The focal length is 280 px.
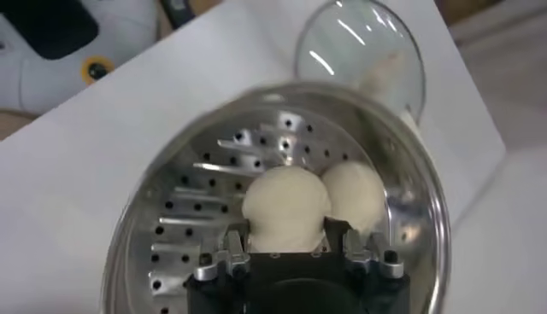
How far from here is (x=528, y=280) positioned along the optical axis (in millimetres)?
434

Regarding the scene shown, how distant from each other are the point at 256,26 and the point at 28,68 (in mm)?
683

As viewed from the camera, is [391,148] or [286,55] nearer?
[391,148]

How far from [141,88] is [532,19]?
124.8 centimetres

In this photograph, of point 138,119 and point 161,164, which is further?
point 138,119

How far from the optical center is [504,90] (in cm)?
86.5

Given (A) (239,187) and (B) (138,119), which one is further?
(B) (138,119)

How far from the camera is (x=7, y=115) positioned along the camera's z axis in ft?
2.656

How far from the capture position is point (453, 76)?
593 millimetres

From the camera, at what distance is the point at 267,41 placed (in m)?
0.444

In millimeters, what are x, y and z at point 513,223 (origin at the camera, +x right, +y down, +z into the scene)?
(444, 115, 521)

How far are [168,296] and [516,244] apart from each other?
57.1 centimetres

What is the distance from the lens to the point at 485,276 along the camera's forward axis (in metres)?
0.476

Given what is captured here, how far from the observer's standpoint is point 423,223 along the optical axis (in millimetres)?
291

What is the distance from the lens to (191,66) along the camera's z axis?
0.398m

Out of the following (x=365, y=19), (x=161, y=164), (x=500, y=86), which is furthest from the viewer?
(x=500, y=86)

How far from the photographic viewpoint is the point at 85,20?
74.2 cm

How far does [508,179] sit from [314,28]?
52.9 centimetres

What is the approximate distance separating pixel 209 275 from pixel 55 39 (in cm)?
87.4

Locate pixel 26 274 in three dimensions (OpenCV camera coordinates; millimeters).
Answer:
(-288, 130, 323)

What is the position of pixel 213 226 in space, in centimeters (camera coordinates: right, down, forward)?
(-5.7, 5.9, 25.7)

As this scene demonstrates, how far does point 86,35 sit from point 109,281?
82.9cm

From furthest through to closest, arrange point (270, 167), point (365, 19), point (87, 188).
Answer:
point (365, 19) → point (87, 188) → point (270, 167)
